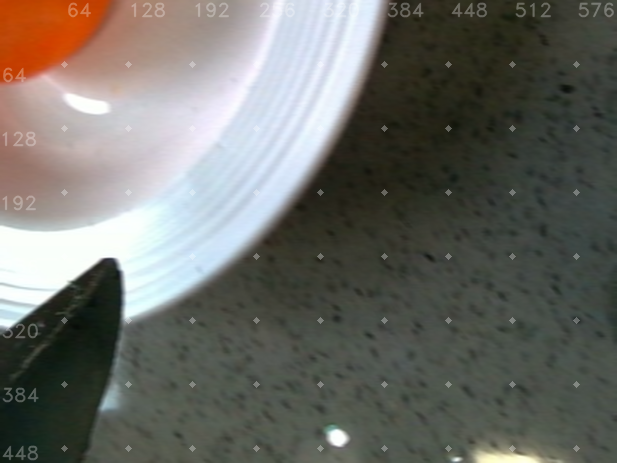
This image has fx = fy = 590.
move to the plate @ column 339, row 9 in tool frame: left by 3 mm; up by 29 mm; forward by 59 mm
